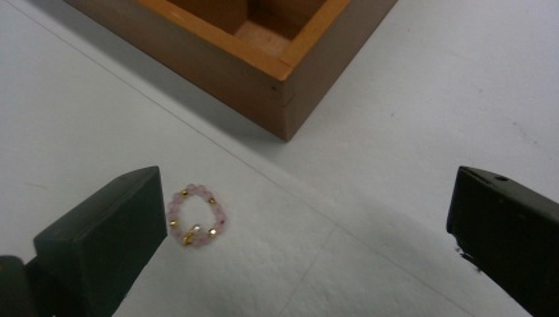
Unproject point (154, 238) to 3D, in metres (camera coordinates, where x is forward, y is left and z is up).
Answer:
(0.082, 0.036, -0.023)

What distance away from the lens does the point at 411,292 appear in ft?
0.373

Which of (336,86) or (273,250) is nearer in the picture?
(273,250)

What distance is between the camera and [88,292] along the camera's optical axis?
0.056m

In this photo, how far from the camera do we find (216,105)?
14.7cm

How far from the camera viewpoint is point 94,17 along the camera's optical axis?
16.8cm

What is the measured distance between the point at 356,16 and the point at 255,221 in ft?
0.312

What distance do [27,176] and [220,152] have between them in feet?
0.323

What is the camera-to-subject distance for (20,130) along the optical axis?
0.151 metres

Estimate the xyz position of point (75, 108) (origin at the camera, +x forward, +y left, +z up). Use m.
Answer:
(0.153, 0.109, 0.026)

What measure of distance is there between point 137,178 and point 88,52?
0.131 m

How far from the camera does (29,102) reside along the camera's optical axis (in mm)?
157

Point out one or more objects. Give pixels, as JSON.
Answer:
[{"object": "bead ring", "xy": [197, 214]}]

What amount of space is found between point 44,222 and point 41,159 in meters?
0.033

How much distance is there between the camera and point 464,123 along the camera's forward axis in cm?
13.6

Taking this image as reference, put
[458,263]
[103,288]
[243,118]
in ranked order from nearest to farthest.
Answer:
[103,288] < [458,263] < [243,118]

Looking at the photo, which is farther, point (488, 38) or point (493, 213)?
point (488, 38)

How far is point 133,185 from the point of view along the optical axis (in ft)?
0.245
